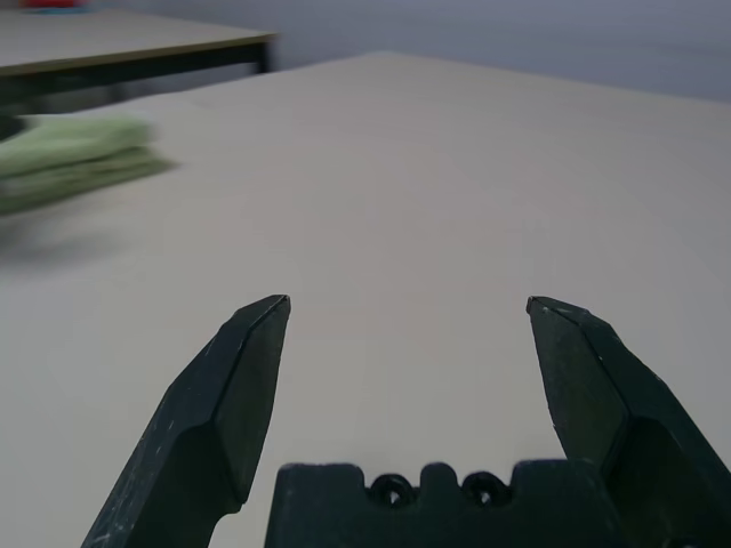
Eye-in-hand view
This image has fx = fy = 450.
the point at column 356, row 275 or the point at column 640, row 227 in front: The point at column 356, row 275
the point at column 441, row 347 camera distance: 23 centimetres
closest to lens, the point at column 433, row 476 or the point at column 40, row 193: The point at column 433, row 476
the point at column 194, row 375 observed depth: 9 centimetres
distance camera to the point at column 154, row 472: 7 centimetres
